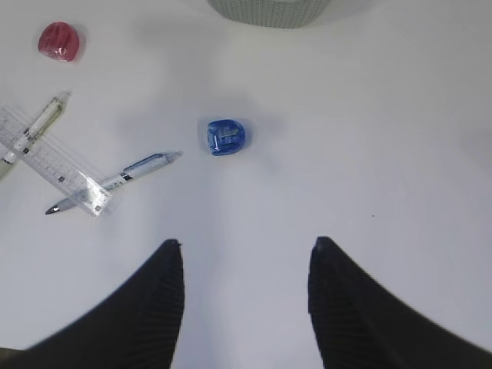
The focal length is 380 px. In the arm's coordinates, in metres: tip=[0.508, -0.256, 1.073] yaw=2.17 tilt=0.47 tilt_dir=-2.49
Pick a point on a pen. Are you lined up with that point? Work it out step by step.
Pen: pixel (116, 182)
Spot straight below the gripper: (246, 205)
Gap right in the picture ≈ -0.137 m
Gap up in the picture ≈ 0.026 m
Picture right, in the arm's axes = (cos(yaw), sin(yaw)) = (cos(2.17), sin(2.17)) = (-0.564, 0.826)
Picture up, in the arm's axes = (-sin(yaw), cos(yaw)) = (-0.826, -0.564)
Move = gap right × picture right + gap up × picture up = -0.137 × (-0.564, 0.826) + 0.026 × (-0.826, -0.564) = (0.056, -0.128) m
Target = tip + move = (0.508, -0.256) + (0.056, -0.128) = (0.564, -0.384) m
Length of the move = √(0.056² + (-0.128)²) = 0.140 m
Lined up (within 0.02 m)? 0.140 ≥ 0.02, so no
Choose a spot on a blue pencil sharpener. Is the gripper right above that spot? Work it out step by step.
Blue pencil sharpener: pixel (224, 137)
Spot straight below the gripper: (246, 205)
Gap right in the picture ≈ -0.022 m
Gap up in the picture ≈ 0.073 m
Picture right, in the arm's axes = (cos(yaw), sin(yaw)) = (cos(2.17), sin(2.17)) = (-0.564, 0.826)
Picture up, in the arm's axes = (-sin(yaw), cos(yaw)) = (-0.826, -0.564)
Move = gap right × picture right + gap up × picture up = -0.022 × (-0.564, 0.826) + 0.073 × (-0.826, -0.564) = (-0.048, -0.059) m
Target = tip + move = (0.508, -0.256) + (-0.048, -0.059) = (0.460, -0.315) m
Length of the move = √((-0.048)² + (-0.059)²) = 0.076 m
Lined up (within 0.02 m)? 0.076 ≥ 0.02, so no
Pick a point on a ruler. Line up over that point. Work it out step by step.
Ruler: pixel (50, 163)
Spot straight below the gripper: (246, 205)
Gap right in the picture ≈ -0.212 m
Gap up in the picture ≈ 0.048 m
Picture right, in the arm's axes = (cos(yaw), sin(yaw)) = (cos(2.17), sin(2.17)) = (-0.564, 0.826)
Picture up, in the arm's axes = (-sin(yaw), cos(yaw)) = (-0.826, -0.564)
Move = gap right × picture right + gap up × picture up = -0.212 × (-0.564, 0.826) + 0.048 × (-0.826, -0.564) = (0.080, -0.202) m
Target = tip + move = (0.508, -0.256) + (0.080, -0.202) = (0.588, -0.458) m
Length of the move = √(0.080² + (-0.202)²) = 0.217 m
Already lined up (within 0.02 m)? 0.217 ≥ 0.02, so no
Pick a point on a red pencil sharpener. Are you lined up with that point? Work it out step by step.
Red pencil sharpener: pixel (58, 40)
Spot straight below the gripper: (246, 205)
Gap right in the picture ≈ -0.203 m
Gap up in the picture ≈ 0.183 m
Picture right, in the arm's axes = (cos(yaw), sin(yaw)) = (cos(2.17), sin(2.17)) = (-0.564, 0.826)
Picture up, in the arm's axes = (-sin(yaw), cos(yaw)) = (-0.826, -0.564)
Move = gap right × picture right + gap up × picture up = -0.203 × (-0.564, 0.826) + 0.183 × (-0.826, -0.564) = (-0.037, -0.271) m
Target = tip + move = (0.508, -0.256) + (-0.037, -0.271) = (0.471, -0.527) m
Length of the move = √((-0.037)² + (-0.271)²) = 0.274 m
Lined up (within 0.02 m)? 0.274 ≥ 0.02, so no
